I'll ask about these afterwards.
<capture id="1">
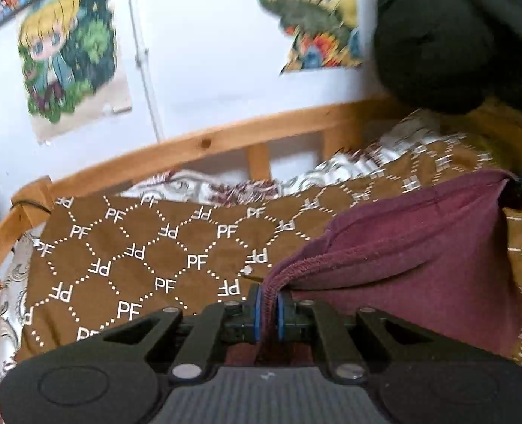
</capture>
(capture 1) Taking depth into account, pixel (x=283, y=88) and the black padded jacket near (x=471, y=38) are 43.4 cm apart.
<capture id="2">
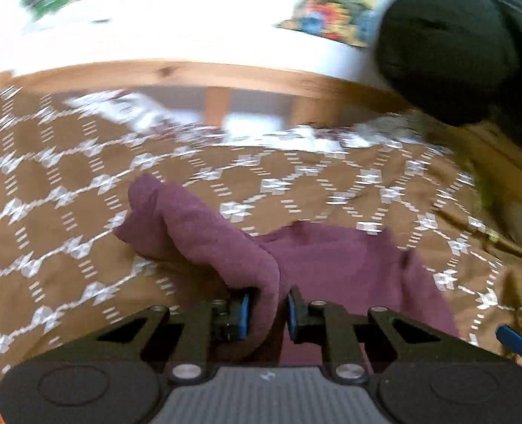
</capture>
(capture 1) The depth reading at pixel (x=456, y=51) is 31.2 cm.
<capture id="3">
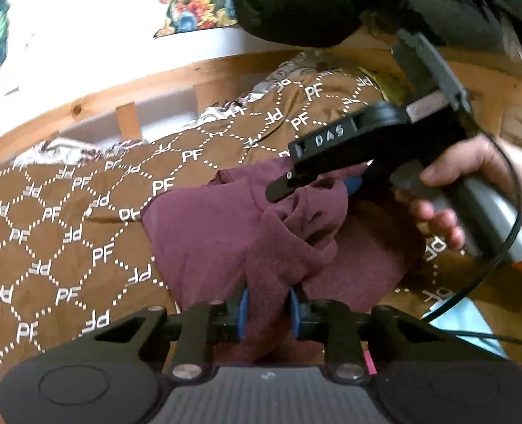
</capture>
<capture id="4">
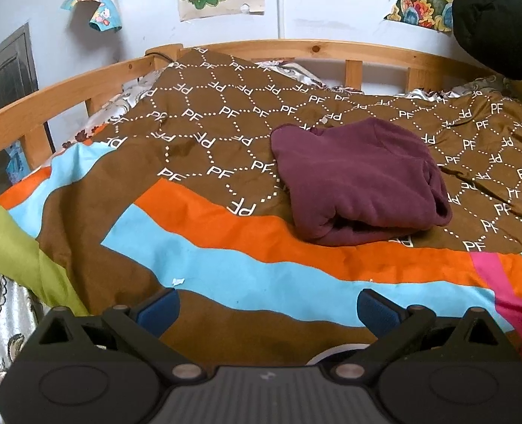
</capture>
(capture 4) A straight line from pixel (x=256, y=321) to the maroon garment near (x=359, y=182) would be 17.1 cm long.
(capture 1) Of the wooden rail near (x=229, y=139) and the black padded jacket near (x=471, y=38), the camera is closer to the black padded jacket.
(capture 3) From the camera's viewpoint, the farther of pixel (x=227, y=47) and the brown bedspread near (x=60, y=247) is pixel (x=227, y=47).
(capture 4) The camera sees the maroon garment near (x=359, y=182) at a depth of 27.5 cm.
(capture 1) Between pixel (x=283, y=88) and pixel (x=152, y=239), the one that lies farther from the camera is pixel (x=283, y=88).
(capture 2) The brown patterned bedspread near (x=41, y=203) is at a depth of 27.6 cm.
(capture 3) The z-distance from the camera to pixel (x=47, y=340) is 19.4 cm.
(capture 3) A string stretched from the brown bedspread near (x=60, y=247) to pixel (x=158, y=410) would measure 37.3 cm.
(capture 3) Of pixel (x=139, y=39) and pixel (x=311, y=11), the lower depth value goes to pixel (x=311, y=11).
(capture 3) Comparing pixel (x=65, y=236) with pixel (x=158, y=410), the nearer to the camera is pixel (x=158, y=410).
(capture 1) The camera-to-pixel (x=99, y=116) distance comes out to 51.6 cm.
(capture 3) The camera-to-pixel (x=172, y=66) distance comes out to 53.9 cm.
